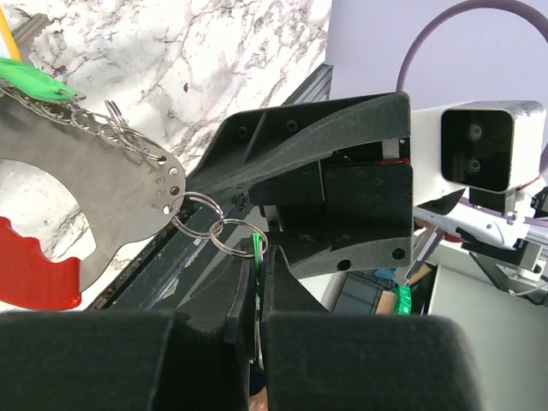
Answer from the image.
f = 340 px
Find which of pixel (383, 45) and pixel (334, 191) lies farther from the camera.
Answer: pixel (383, 45)
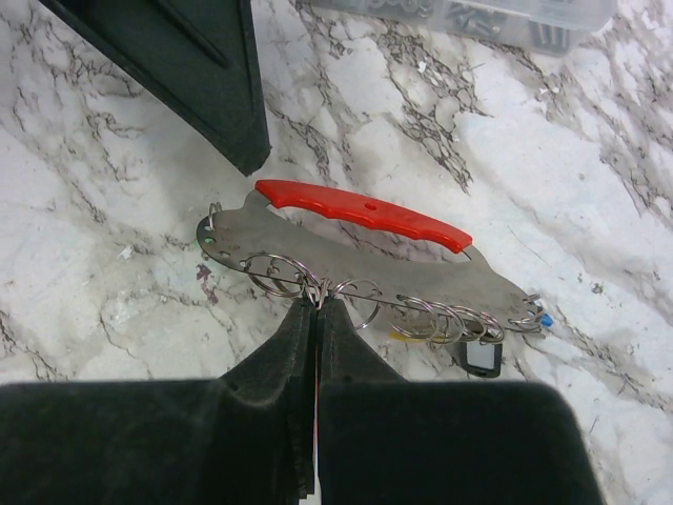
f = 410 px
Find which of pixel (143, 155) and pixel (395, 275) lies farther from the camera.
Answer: pixel (143, 155)
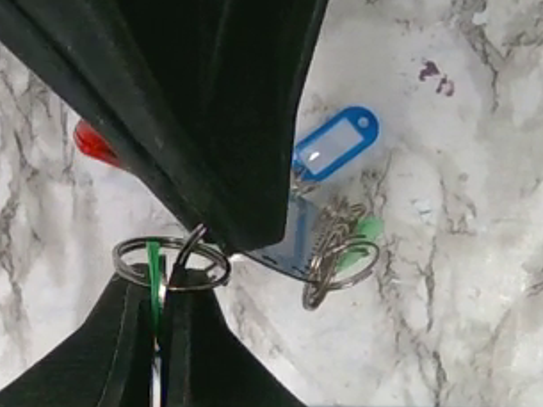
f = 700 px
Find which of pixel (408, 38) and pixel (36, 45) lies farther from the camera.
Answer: pixel (408, 38)
